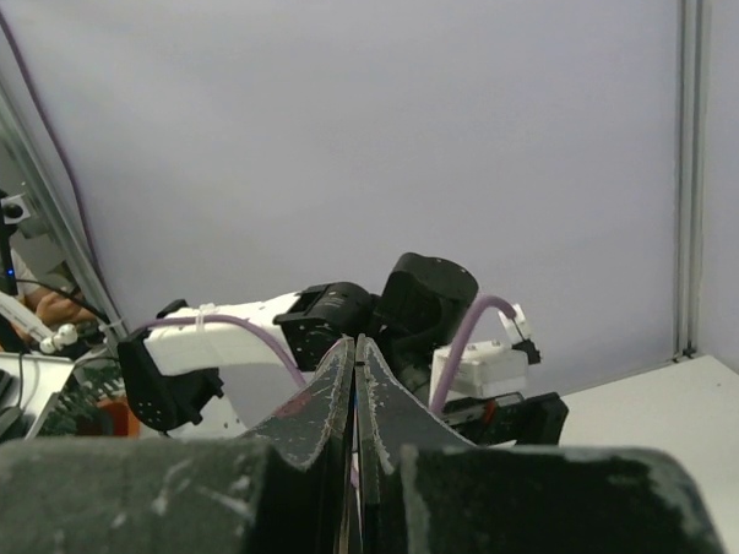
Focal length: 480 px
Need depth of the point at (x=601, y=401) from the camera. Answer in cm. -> 86.7 cm.
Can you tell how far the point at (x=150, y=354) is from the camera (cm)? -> 50.0 cm.
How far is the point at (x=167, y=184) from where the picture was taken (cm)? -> 73.4 cm.
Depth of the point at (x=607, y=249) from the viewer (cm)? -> 87.4 cm.
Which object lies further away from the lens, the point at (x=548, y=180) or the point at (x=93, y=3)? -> The point at (x=548, y=180).
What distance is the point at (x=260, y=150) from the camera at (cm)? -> 73.0 cm.
